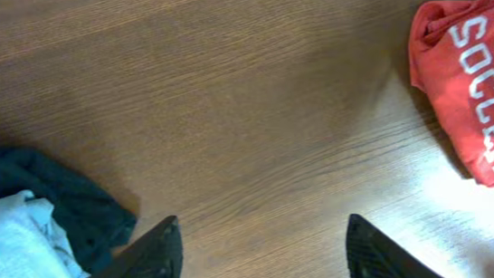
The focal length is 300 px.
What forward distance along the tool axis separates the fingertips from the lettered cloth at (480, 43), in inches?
11.9in
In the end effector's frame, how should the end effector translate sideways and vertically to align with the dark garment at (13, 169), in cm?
24.7cm left, 9.0cm down
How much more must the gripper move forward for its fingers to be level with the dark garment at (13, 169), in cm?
16.4cm
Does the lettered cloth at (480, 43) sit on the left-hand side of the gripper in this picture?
nope
